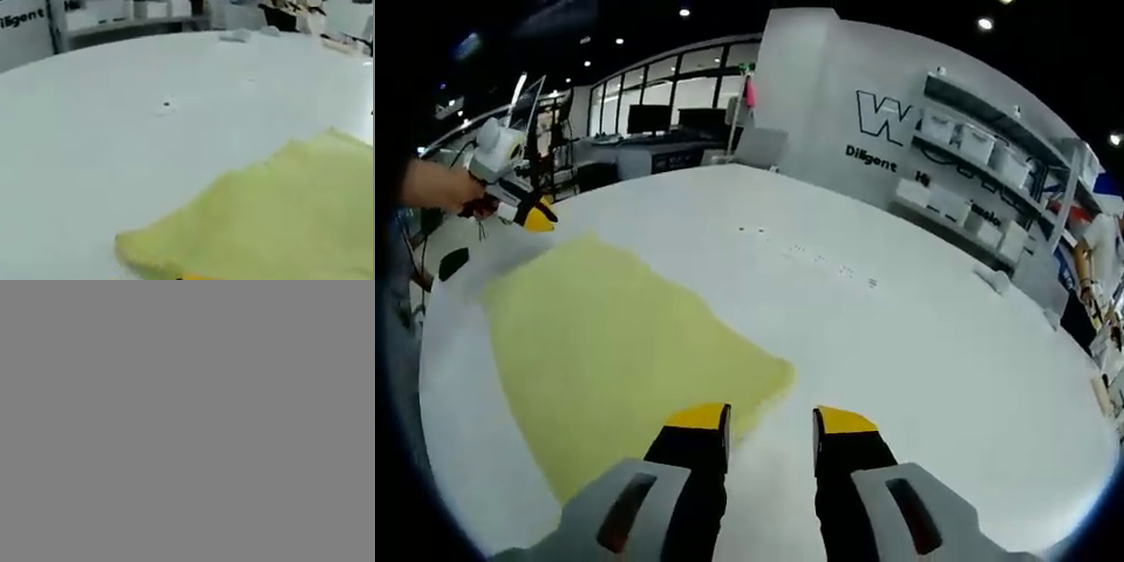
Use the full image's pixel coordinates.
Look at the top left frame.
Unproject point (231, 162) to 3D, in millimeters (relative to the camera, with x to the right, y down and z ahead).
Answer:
(51, 25, 279)

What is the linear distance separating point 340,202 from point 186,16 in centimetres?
238.6

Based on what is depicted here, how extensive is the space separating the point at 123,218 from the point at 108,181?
0.174ft

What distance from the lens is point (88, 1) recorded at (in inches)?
71.38

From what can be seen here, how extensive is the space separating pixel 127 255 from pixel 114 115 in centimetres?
24.2

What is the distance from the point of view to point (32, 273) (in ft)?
0.481

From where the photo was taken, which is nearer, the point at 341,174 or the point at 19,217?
the point at 19,217

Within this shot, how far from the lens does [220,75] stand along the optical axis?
0.540 m

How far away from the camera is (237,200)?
0.727ft

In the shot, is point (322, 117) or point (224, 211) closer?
point (224, 211)

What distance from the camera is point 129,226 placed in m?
0.198

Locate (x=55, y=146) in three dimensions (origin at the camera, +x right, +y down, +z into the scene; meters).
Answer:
(-0.171, 0.005, 0.294)

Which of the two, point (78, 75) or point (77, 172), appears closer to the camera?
point (77, 172)

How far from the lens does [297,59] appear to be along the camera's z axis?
790 mm

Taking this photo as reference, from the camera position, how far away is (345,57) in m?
1.055

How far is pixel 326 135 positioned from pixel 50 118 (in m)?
0.445

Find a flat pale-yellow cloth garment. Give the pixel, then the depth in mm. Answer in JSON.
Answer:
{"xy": [297, 226], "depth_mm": 200}

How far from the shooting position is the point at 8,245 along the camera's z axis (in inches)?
6.42
